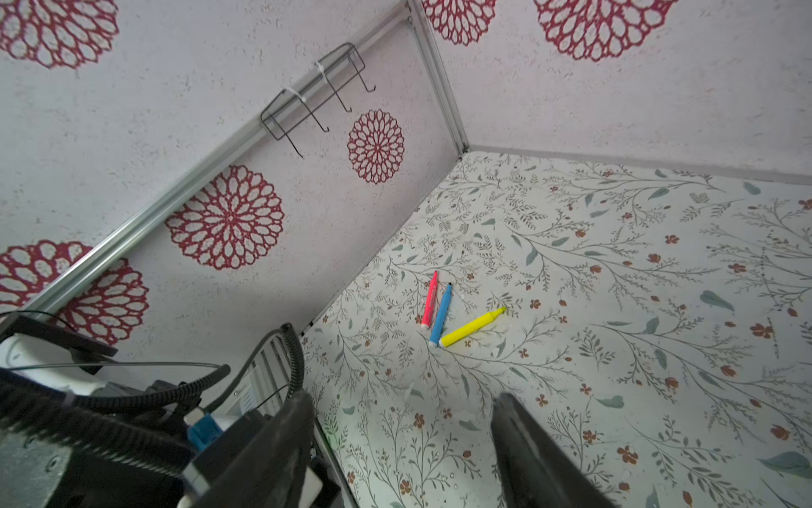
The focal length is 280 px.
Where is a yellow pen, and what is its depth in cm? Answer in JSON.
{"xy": [483, 320], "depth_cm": 47.1}
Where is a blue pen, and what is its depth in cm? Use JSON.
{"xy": [446, 295], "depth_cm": 53.7}
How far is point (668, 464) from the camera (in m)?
0.290
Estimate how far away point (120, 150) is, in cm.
45.9
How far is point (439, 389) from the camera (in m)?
0.446
